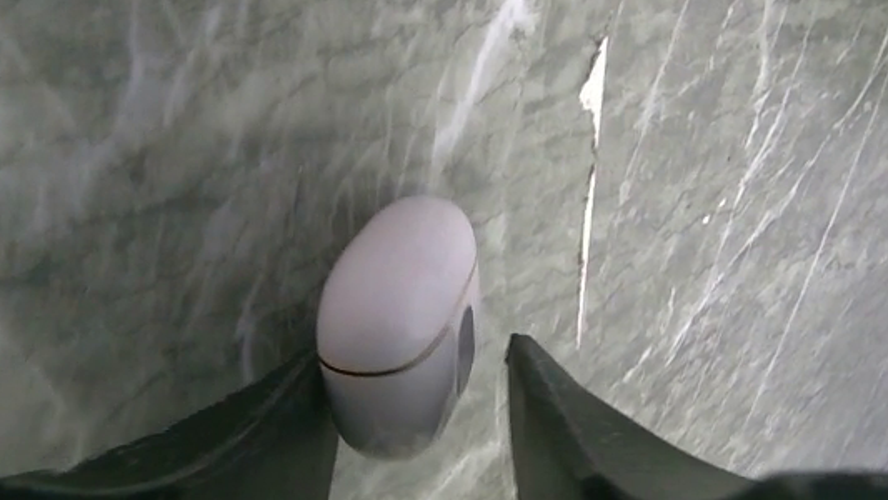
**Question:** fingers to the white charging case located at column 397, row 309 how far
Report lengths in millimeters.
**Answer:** The white charging case located at column 397, row 309 is located 32 millimeters from the end effector's fingertips.

